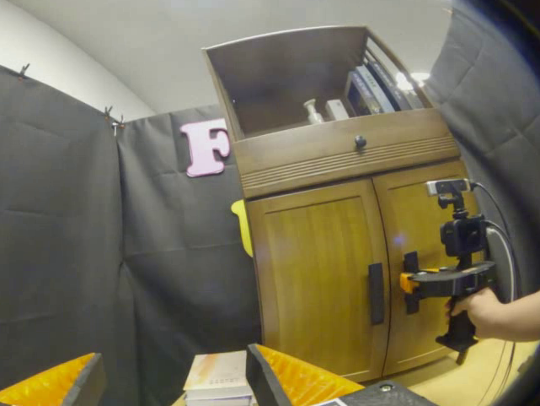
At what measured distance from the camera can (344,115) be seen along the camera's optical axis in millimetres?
917

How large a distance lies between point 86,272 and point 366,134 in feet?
3.491

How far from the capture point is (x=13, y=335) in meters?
0.408

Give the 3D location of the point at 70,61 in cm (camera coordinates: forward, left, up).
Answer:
(152.3, 150.8, 145.4)

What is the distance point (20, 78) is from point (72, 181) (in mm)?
649

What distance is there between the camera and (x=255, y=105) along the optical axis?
1087 millimetres

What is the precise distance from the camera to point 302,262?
0.582 meters

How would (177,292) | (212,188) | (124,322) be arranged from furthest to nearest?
(212,188) → (177,292) → (124,322)

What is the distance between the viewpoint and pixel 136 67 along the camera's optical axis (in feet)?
7.690

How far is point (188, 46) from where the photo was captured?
2285 mm

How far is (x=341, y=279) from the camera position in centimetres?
57.2

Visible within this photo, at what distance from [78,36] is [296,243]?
9.127ft

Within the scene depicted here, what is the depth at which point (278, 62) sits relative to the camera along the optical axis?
0.891 metres

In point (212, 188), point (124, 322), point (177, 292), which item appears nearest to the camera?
point (124, 322)

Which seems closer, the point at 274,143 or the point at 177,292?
the point at 274,143

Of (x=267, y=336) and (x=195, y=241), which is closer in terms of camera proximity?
(x=267, y=336)

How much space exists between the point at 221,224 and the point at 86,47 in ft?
8.080

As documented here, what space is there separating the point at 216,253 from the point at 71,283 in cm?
62.8

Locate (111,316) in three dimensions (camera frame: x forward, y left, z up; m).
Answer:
(0.845, 0.596, -0.521)

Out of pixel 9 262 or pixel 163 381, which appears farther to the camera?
pixel 163 381

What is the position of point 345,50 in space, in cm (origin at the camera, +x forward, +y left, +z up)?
(83.1, -34.5, 62.0)

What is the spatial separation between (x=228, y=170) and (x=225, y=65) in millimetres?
574

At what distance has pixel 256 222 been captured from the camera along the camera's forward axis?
0.602m
